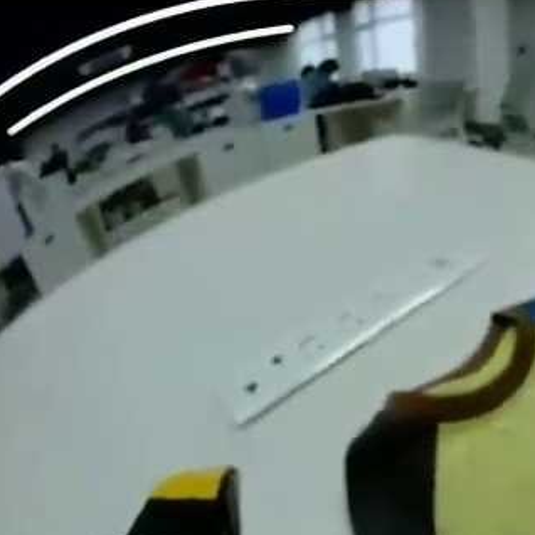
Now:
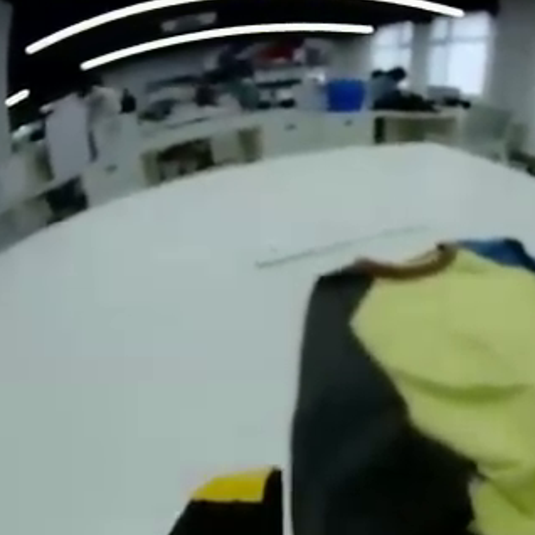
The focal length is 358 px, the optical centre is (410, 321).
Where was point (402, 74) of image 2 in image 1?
[334, 66]
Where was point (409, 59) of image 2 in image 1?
[336, 49]
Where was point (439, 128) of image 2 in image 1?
[386, 113]
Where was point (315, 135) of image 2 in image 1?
[257, 150]
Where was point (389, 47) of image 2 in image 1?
[313, 42]
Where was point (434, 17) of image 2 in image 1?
[355, 2]
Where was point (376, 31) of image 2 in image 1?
[296, 28]
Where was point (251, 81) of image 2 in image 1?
[180, 106]
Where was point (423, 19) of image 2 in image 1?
[343, 6]
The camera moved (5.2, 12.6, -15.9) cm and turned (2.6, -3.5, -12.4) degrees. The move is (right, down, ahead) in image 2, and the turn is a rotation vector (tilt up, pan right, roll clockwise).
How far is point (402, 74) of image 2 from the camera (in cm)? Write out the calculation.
In image 1: (334, 66)
Lens distortion: too large to triangulate
Estimated depth ≈ 333.2 cm
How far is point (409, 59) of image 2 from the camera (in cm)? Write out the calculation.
In image 1: (336, 49)
Lens distortion: too large to triangulate
Estimated depth ≈ 472.3 cm
